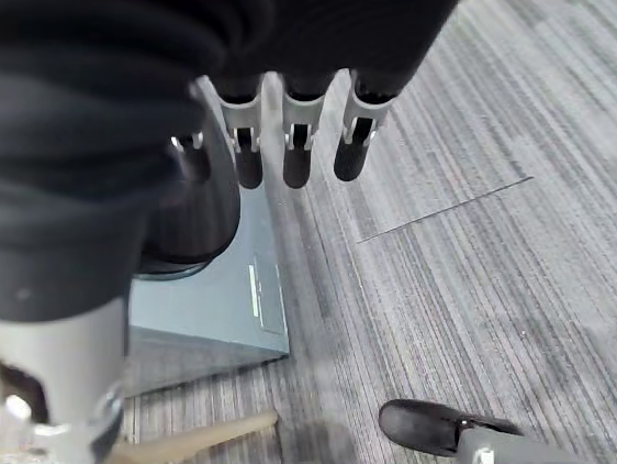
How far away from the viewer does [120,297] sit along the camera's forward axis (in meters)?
0.078

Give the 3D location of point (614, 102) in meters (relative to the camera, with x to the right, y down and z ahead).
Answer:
(0.508, -0.214, 0.609)

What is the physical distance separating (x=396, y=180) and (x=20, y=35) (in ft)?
2.278

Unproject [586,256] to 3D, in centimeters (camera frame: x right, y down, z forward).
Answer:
(41.2, 3.8, 53.1)

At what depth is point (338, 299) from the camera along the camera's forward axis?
64.7 cm

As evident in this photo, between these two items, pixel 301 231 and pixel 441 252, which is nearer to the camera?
pixel 441 252

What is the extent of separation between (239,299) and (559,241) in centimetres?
50.6

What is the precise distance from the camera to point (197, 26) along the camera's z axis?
0.058m

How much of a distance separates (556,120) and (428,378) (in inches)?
19.47

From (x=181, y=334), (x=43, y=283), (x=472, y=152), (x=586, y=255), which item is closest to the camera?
(x=43, y=283)

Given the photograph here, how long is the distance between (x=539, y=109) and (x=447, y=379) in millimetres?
502

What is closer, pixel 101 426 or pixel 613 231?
pixel 101 426

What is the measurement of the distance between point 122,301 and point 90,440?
5.2cm

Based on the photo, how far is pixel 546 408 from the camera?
0.473m

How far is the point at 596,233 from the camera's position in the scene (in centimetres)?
53.9

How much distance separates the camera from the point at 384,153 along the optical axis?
743 millimetres

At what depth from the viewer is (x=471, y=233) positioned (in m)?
0.604

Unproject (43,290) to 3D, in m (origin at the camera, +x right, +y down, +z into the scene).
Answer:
(-0.051, 0.011, 0.064)

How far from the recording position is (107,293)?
0.074 meters

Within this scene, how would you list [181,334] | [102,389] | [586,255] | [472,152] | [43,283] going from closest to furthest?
[43,283] → [102,389] → [181,334] → [586,255] → [472,152]

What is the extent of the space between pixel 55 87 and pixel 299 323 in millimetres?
642

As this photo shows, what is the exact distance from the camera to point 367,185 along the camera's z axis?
0.727 m

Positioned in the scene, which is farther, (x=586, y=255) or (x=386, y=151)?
(x=386, y=151)
